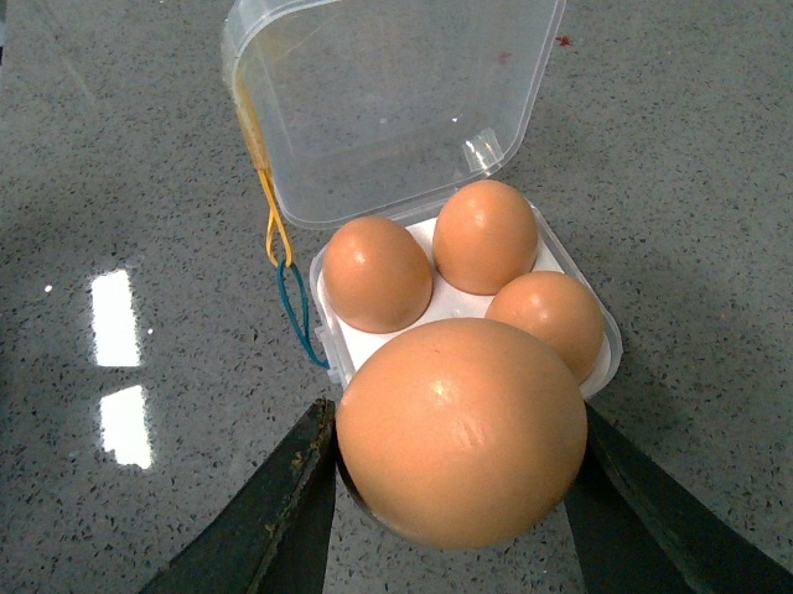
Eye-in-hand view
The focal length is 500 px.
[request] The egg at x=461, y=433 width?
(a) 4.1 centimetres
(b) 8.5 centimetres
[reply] (a) 4.1 centimetres
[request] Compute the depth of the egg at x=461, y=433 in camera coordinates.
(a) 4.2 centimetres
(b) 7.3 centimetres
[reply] (b) 7.3 centimetres
